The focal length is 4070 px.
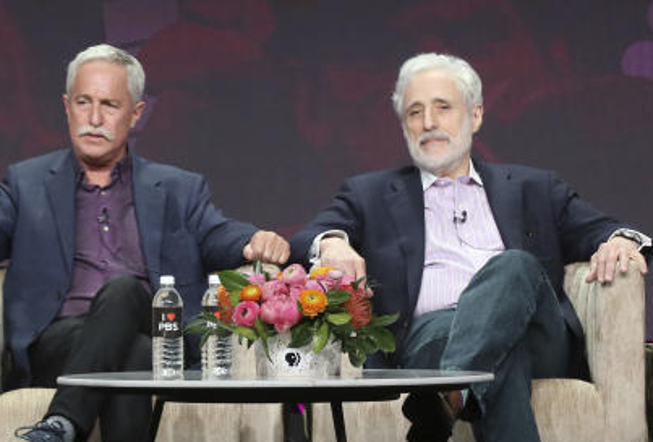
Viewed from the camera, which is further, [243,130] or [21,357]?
[243,130]

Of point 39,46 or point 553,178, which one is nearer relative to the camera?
point 553,178

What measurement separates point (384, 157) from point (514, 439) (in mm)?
3310

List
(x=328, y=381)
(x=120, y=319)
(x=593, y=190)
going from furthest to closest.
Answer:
(x=593, y=190), (x=120, y=319), (x=328, y=381)

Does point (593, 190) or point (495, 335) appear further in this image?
point (593, 190)

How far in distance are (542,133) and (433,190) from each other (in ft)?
5.86

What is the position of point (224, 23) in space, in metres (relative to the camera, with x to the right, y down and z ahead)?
(-0.28, -0.55, 11.27)

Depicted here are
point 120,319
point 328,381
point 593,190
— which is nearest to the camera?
point 328,381

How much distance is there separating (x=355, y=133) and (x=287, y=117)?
194 millimetres

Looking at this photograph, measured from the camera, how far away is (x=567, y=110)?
11.2 meters

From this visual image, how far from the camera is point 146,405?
8.35 meters

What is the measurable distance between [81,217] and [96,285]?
0.81 ft

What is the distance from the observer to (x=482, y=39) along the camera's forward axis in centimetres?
1124

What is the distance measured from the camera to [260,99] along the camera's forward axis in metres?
11.3

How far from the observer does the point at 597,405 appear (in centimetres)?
839

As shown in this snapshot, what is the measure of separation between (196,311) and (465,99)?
0.80 m

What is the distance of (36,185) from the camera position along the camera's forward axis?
945 cm

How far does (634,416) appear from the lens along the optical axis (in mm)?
8397

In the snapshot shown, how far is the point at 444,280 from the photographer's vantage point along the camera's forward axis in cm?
919

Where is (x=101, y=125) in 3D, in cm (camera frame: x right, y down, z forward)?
(-53, -22, 956)

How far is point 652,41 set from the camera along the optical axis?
36.8ft

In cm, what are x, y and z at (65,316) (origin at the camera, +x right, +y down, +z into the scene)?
(-59, 22, 917)

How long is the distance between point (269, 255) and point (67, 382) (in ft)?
5.36
